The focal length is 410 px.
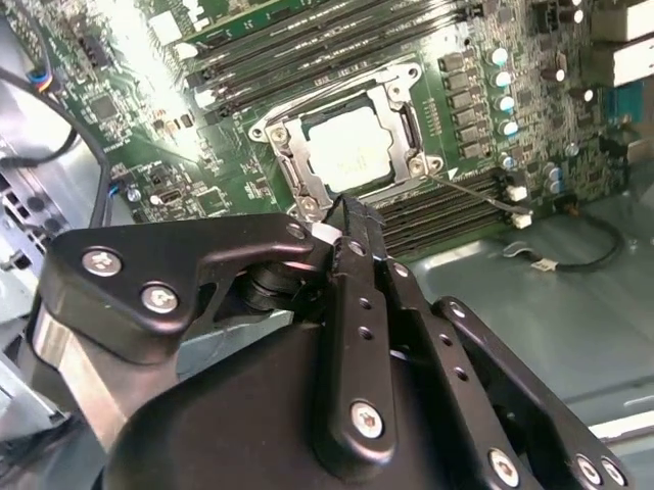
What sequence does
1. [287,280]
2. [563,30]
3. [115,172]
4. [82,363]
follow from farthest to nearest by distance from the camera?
[115,172]
[563,30]
[287,280]
[82,363]

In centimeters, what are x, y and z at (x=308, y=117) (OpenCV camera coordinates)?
(-1.0, -7.1, 22.9)

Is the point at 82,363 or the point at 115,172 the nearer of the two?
the point at 82,363

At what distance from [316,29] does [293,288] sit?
15.8 centimetres

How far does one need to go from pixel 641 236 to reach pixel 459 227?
9.8cm

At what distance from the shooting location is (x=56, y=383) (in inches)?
2.98

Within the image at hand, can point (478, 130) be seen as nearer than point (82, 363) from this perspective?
No

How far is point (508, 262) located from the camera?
0.25m

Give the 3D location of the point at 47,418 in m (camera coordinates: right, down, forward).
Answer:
(-0.160, 0.101, 0.230)

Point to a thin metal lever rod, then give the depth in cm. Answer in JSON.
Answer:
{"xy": [475, 193], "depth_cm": 25.6}

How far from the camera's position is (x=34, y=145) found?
24.7 centimetres

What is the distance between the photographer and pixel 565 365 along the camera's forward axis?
0.18 m

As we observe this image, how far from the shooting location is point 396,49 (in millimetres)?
217

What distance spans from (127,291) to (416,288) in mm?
81

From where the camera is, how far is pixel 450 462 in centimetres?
6.8

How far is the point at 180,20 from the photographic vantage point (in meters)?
0.21

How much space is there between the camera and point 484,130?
240 millimetres

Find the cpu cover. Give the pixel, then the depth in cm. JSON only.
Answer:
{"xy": [401, 94], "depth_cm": 22.4}

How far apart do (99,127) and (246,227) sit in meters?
0.18
